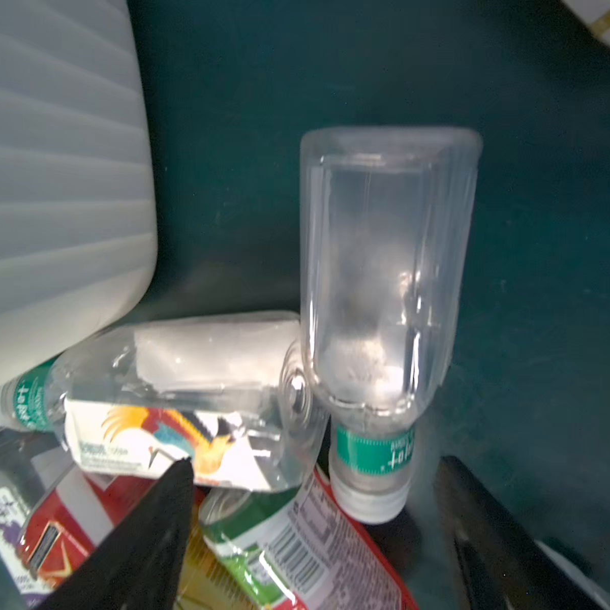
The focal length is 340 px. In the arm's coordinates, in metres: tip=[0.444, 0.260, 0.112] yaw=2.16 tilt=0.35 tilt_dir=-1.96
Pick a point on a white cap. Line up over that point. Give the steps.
White cap: at (372, 509)
Spot straight below the gripper: (327, 413)
Gap right in the picture ≈ 0.020 m
Gap up in the picture ≈ -0.052 m
Picture right, in the arm's axes = (cos(yaw), sin(yaw)) = (cos(2.16), sin(2.16)) = (-0.556, 0.831)
Picture up, in the arm's axes = (-sin(yaw), cos(yaw)) = (-0.831, -0.556)
Move = gap right × picture right + gap up × picture up = 0.020 × (-0.556, 0.831) + (-0.052) × (-0.831, -0.556) = (0.032, 0.046) m
Target = tip + move = (0.444, 0.260) + (0.032, 0.046) = (0.476, 0.306) m
Distance to move = √(0.032² + 0.046²) = 0.056 m
Lined up to begin with (within 0.02 m)? 0.056 ≥ 0.02, so no
